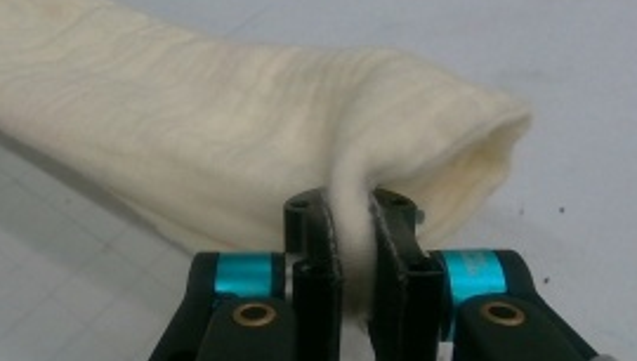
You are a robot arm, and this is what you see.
How far does the camera sit from the spot at (253,34) (mm)? Answer in JSON. Answer: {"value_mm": 261}
Roughly how much farther back than the spot at (267,133) is the spot at (555,20) (mm)? Answer in JSON. Answer: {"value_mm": 95}
What distance separates the spot at (79,149) from the camera (mm)? Answer in JSON. Answer: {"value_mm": 165}
The spot at (241,161) and the spot at (83,64): which is further from the camera? Answer in JSON. Answer: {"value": "spot at (83,64)"}
